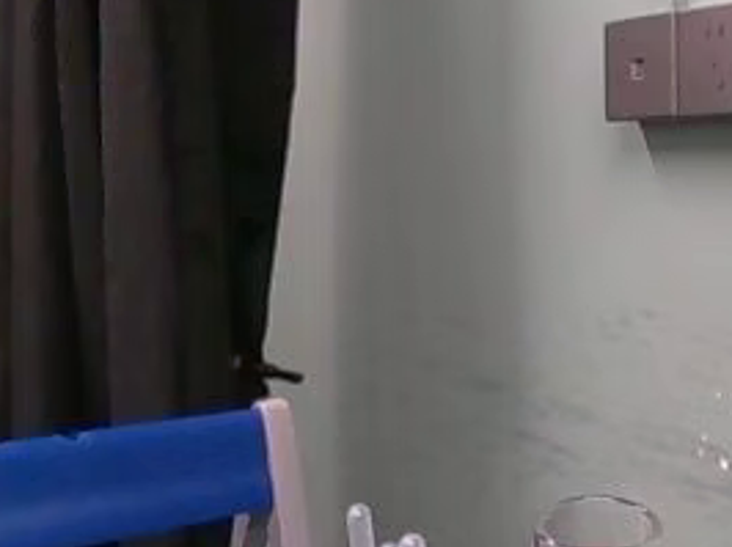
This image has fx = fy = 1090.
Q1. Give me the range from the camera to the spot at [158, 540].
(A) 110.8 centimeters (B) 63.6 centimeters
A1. A

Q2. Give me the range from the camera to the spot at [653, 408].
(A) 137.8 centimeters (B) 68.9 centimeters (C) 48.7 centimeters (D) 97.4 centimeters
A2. D

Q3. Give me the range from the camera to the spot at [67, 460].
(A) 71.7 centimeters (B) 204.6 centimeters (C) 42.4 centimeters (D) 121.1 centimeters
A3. A

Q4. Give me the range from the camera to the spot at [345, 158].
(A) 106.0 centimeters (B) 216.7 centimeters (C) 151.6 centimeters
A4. C

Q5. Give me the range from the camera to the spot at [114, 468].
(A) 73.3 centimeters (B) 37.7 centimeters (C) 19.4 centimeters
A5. A

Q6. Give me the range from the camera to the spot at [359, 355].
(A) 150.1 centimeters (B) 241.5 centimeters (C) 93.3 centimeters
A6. A

